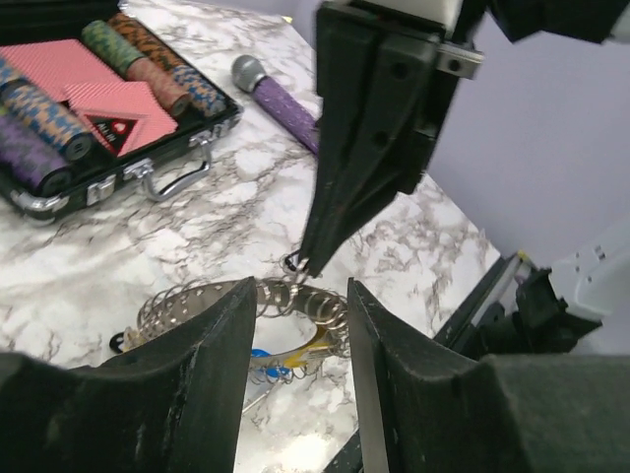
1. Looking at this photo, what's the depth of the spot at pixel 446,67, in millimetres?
174 mm
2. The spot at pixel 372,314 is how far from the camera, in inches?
4.2 in
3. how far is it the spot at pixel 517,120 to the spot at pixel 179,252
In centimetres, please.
63.7 cm
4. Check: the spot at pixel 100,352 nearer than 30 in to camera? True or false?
True
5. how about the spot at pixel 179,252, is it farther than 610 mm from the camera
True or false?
False
